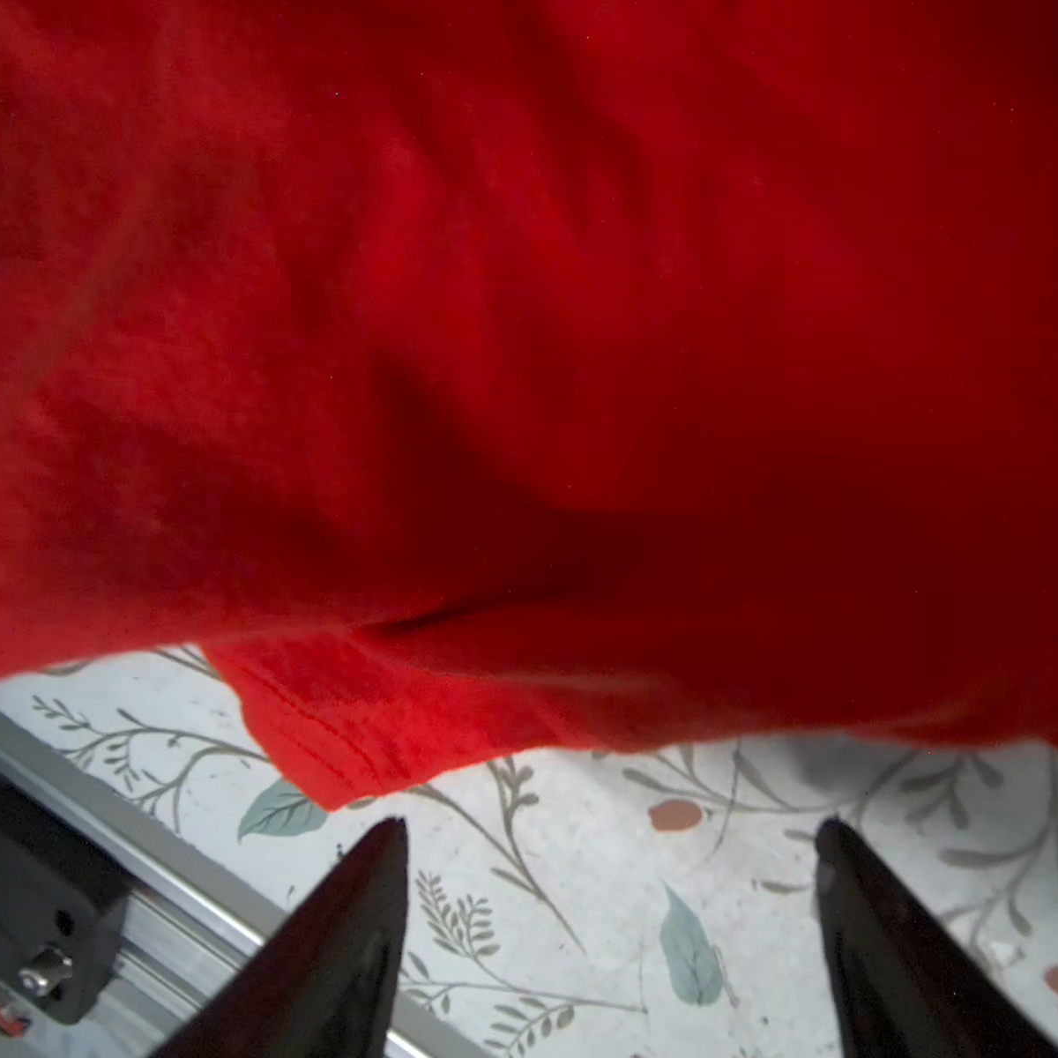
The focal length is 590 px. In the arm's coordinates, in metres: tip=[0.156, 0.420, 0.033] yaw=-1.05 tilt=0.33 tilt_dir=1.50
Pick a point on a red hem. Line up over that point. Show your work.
Red hem: pixel (346, 740)
Going straight down, the gripper lands at: (639, 766)
Gap right in the picture ≈ -0.053 m
Gap up in the picture ≈ 0.005 m
Picture right, in the arm's axes = (cos(yaw), sin(yaw)) = (cos(-1.05), sin(-1.05)) = (0.498, -0.867)
Picture up, in the arm's axes = (-sin(yaw), cos(yaw)) = (0.867, 0.498)
Move = gap right * picture right + gap up * picture up = -0.053 * (0.498, -0.867) + 0.005 * (0.867, 0.498) = (-0.022, 0.048) m
Target = tip + move = (0.156, 0.420) + (-0.022, 0.048) = (0.134, 0.468) m
Length of the move = sqrt((-0.022)^2 + 0.048^2) = 0.053 m
Lined up before moving (within 0.02 m)? 0.053 >= 0.02, so no
